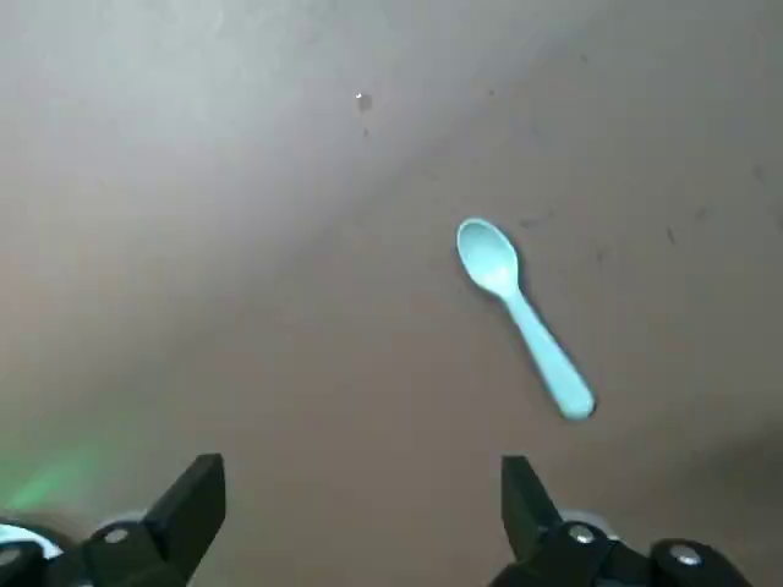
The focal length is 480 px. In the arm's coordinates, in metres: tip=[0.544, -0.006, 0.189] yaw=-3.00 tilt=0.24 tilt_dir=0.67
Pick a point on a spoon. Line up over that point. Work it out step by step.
Spoon: pixel (487, 253)
Going straight down, the gripper lands at: (437, 311)
Error right in the picture ~ 0.033 m
Error up in the picture ~ 0.043 m
Picture right, in the arm's axes = (cos(yaw), sin(yaw)) = (cos(-3.00), sin(-3.00)) = (-0.990, -0.141)
Picture up, in the arm's axes = (-sin(yaw), cos(yaw)) = (0.141, -0.990)
Move = error right * picture right + error up * picture up = 0.033 * (-0.990, -0.141) + 0.043 * (0.141, -0.990) = (-0.027, -0.047) m
New position = tip + move = (0.544, -0.006) + (-0.027, -0.047) = (0.517, -0.053) m
Distance to move = sqrt((-0.027)**2 + (-0.047)**2) = 0.054 m
Lined up to begin with (within 0.02 m)? 0.054 >= 0.02, so no
